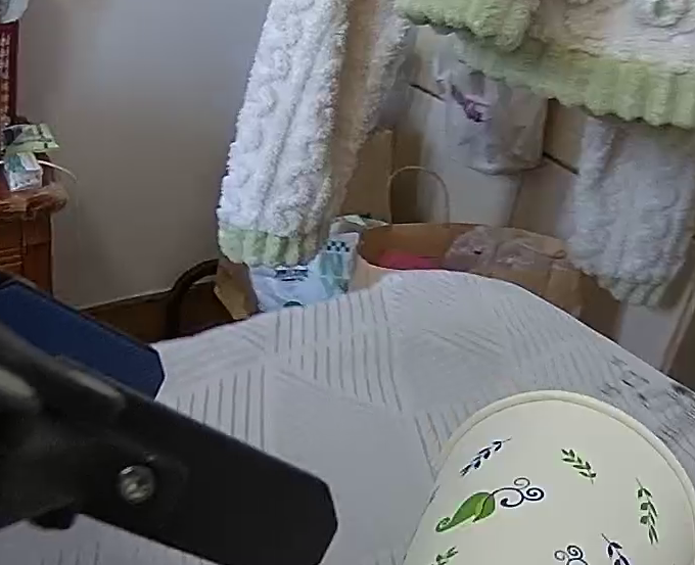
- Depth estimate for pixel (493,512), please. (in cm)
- Depth: 12.7cm.
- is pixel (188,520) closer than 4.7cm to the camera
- no
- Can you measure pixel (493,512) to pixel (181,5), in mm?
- approx 1283mm
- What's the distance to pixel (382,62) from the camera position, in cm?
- Approximately 86.6cm.
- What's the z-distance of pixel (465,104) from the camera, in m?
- About 1.207m from the camera.
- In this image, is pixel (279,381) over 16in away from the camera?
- no
